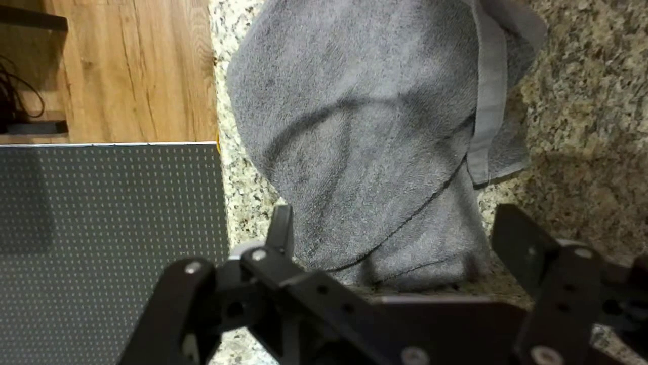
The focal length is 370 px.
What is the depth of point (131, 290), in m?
1.448
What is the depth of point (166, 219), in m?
1.359
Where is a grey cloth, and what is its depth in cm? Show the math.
Pixel: (363, 81)
Edges: (244, 144), (523, 144)
Size in pixels = 523 - 244 = 279 px
Real size: about 27.8 cm
Distance from the camera = focal length * real size / size in pixels = 370 * 27.8 / 279 = 36.9 cm
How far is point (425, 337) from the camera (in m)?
0.074
